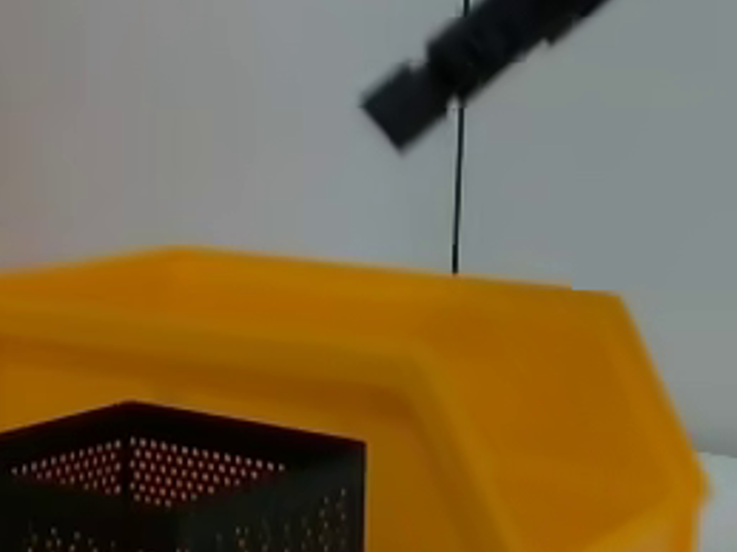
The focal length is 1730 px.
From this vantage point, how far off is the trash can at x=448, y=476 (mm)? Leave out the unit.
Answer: 448
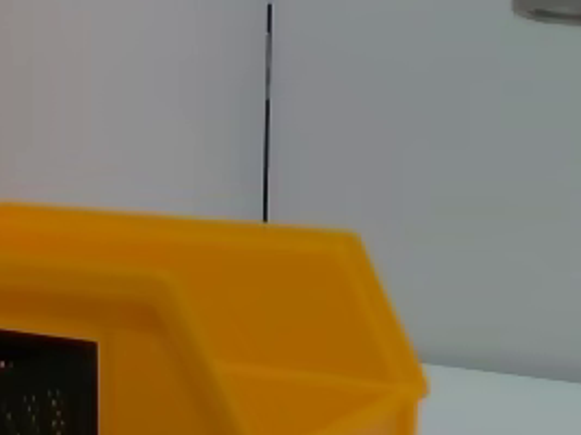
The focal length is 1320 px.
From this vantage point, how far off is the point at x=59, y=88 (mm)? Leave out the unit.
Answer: 722
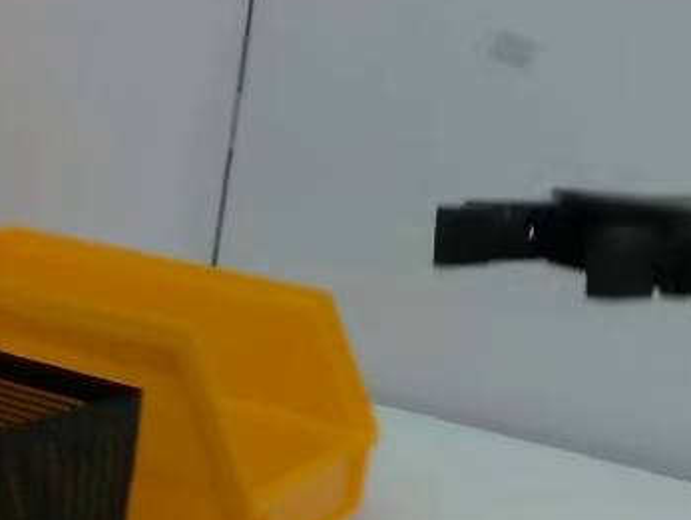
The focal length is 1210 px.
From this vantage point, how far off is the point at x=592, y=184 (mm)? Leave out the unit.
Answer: 827
